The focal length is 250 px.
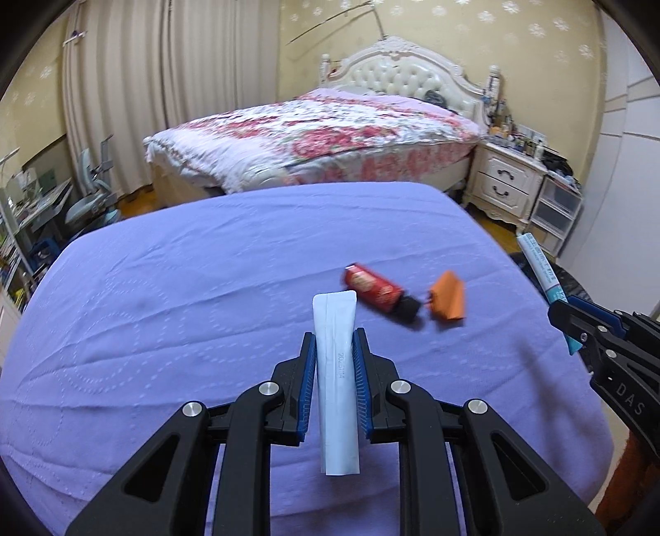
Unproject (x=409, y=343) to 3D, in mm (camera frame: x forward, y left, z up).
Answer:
(184, -58, -51)

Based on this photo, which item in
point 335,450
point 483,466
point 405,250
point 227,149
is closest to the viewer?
point 483,466

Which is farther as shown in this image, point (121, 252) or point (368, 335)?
point (121, 252)

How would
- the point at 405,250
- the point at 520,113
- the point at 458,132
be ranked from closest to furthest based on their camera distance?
the point at 405,250
the point at 458,132
the point at 520,113

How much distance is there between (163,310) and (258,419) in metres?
0.198

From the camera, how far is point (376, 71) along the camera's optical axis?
1.782 m

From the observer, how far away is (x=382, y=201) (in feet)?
1.156

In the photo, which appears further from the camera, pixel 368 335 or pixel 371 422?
pixel 368 335

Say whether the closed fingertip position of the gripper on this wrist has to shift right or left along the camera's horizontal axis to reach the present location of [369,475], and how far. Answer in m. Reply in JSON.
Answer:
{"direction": "right", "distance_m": 0.022}

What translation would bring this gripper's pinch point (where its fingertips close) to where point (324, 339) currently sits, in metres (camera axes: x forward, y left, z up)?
(-0.012, 0.004, 0.005)

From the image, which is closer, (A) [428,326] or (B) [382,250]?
(A) [428,326]

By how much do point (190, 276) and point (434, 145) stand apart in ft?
3.580

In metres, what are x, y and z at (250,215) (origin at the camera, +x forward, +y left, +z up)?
(0.320, 0.112, 0.082)

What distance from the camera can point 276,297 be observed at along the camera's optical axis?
21.8cm

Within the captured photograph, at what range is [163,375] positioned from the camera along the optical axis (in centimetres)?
15.3

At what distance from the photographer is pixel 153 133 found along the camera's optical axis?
5.644 feet

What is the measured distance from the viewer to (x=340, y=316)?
0.414 ft

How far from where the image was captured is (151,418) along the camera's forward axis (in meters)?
0.126

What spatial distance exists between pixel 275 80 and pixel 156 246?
10.481ft

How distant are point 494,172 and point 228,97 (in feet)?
8.778

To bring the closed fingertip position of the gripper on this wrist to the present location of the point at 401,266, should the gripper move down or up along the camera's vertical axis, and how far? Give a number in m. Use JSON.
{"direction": "up", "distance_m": 0.046}

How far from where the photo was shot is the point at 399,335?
0.190m

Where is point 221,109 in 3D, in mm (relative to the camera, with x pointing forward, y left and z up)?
(2118, 1226, 1827)

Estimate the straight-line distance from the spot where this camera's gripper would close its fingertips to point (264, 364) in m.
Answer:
0.069

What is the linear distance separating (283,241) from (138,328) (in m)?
0.182

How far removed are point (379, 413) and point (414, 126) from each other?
113.4 cm

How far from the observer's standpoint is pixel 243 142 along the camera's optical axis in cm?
55.7
